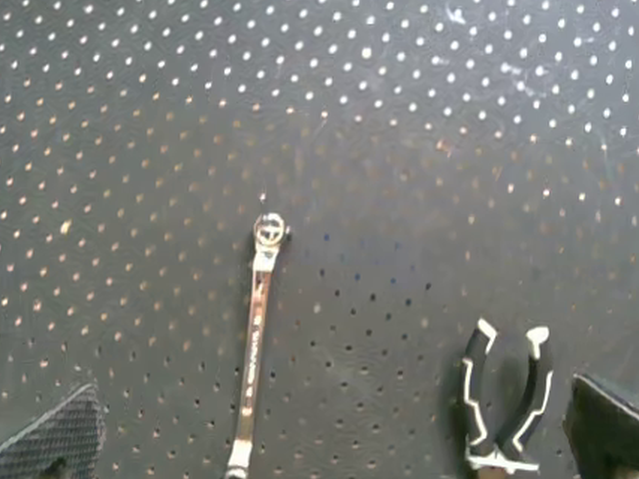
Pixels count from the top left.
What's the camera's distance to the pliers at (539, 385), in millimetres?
about 311 millimetres
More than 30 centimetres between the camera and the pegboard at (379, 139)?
yes
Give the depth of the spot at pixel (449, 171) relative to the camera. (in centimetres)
about 35.1 centimetres
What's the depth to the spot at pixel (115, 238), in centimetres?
about 35.9 centimetres
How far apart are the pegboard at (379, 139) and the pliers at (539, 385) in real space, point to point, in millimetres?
about 198 millimetres
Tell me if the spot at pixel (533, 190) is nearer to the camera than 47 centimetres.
yes
